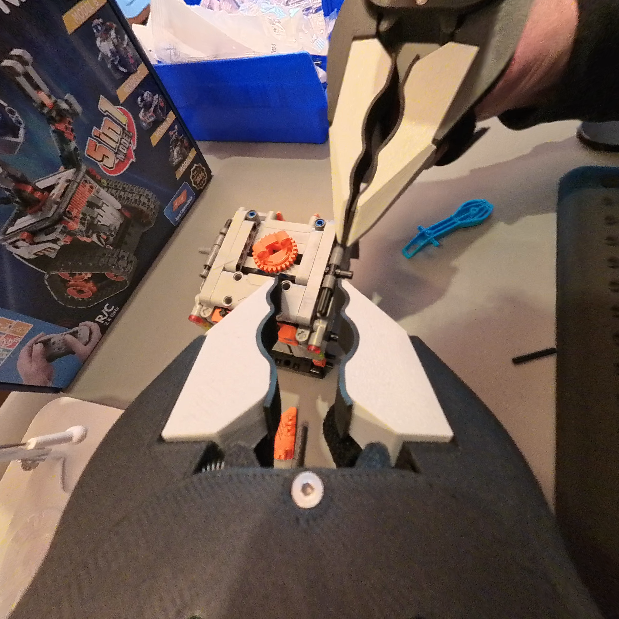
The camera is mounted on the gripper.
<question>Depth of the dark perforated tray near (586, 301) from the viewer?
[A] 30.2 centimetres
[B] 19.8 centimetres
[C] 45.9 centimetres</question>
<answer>[B]</answer>
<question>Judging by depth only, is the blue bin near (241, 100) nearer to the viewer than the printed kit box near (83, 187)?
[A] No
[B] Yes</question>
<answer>[A]</answer>
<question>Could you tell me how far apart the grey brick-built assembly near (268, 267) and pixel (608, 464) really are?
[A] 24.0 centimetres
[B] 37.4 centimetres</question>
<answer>[A]</answer>
